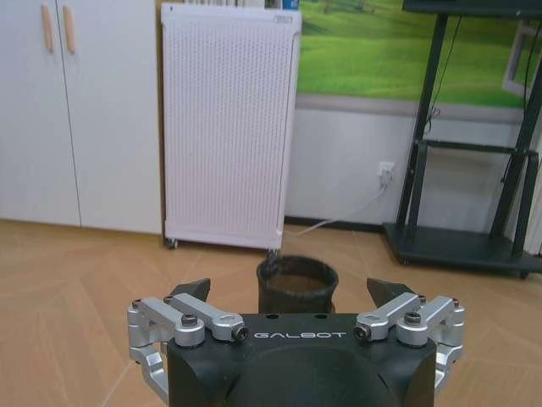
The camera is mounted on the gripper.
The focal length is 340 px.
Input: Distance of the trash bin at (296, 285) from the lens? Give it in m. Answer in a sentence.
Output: The distance between the lens and the trash bin at (296, 285) is 1.08 meters.
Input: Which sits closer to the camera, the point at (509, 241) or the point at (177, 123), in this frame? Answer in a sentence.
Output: Of the point at (509, 241) and the point at (177, 123), the one in front from the camera's view is the point at (177, 123).
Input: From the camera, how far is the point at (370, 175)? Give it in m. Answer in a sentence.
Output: The depth of the point at (370, 175) is 1.95 meters.
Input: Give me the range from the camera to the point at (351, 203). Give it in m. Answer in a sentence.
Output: In camera coordinates, the point at (351, 203) has a depth of 2.01 meters.
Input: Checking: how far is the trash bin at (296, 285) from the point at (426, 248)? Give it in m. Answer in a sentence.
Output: The estimated distance from the point at (426, 248) to the trash bin at (296, 285) is 0.89 meters.
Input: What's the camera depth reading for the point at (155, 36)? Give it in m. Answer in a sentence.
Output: The point at (155, 36) lies at roughly 1.33 meters from the camera.
